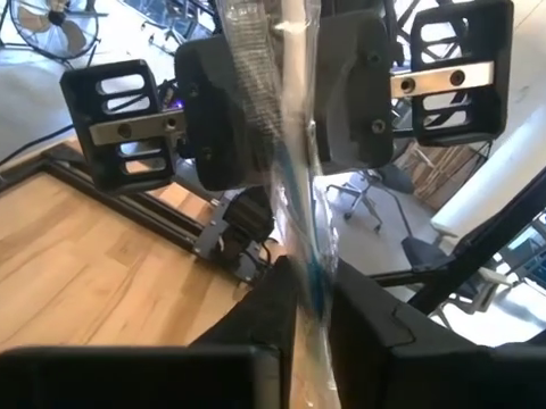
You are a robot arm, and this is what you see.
From this vantage point, how far off is pixel x=531, y=192? Use a full sentence.
The range from the camera to pixel x=531, y=192 is 0.572 metres.
How far into the scene is pixel x=141, y=132, counting from the camera? Use a full sentence.
The camera sees pixel x=141, y=132 at a depth of 0.166 metres.
What's the distance to pixel x=60, y=319 from the camera position? Use a full sentence.
The camera is separated from pixel x=60, y=319 by 0.473 metres.
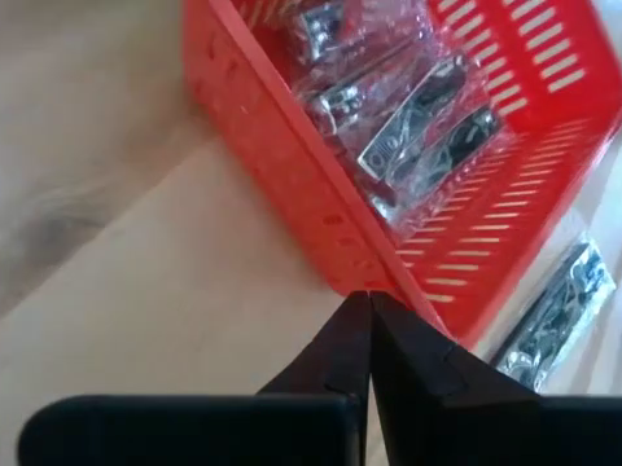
From this vantage point, how far off is pixel x=267, y=163? Use a full sentence.
The range from the camera to pixel x=267, y=163 is 0.126 metres.
How far into the scene is pixel x=56, y=47, counting from the camera? Use a full sentence.
The camera sees pixel x=56, y=47 at a depth of 0.121 metres.
What's the distance to pixel x=464, y=53 from the camera position? Use a full sentence.
The camera is separated from pixel x=464, y=53 by 0.187 metres.
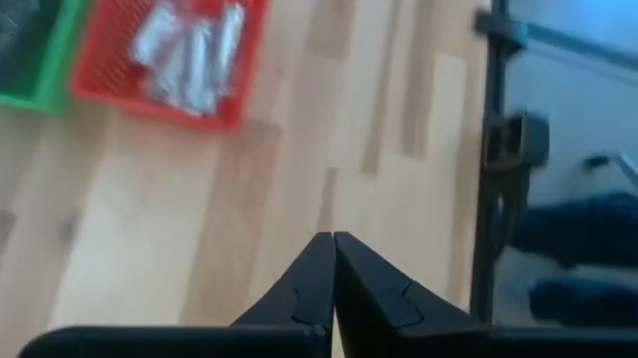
From this vantage point, how far off is pixel x=300, y=271? Use a full sentence.
The range from the camera to pixel x=300, y=271 is 0.077 metres.
How far into the scene is pixel x=192, y=204, counting from the camera? Use a full sentence.
The camera sees pixel x=192, y=204 at a depth of 0.301 metres.
What's the distance to pixel x=452, y=28 from the camera position? Use a full sentence.
The camera is separated from pixel x=452, y=28 by 0.395 metres.
